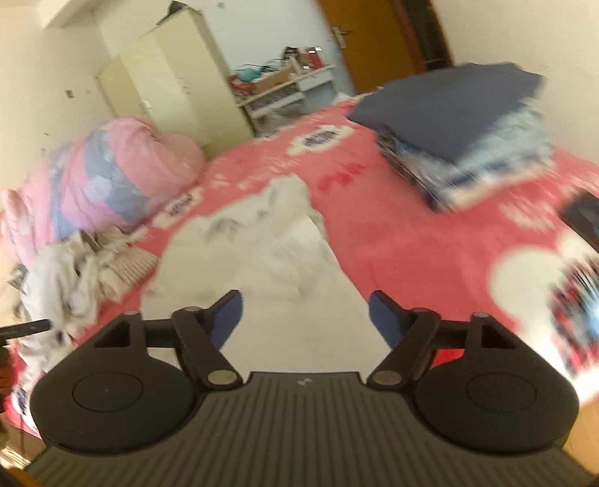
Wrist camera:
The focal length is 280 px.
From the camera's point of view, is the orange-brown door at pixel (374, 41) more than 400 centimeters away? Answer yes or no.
No
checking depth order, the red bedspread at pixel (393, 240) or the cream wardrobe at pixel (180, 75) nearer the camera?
the red bedspread
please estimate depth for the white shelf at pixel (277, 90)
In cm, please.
Around 207.0 centimeters.
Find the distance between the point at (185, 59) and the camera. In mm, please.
The camera is 1820 millimeters from the point at (185, 59).
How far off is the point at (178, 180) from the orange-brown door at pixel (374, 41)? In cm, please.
Estimated: 203.4 centimeters.
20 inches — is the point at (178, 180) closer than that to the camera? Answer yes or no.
No
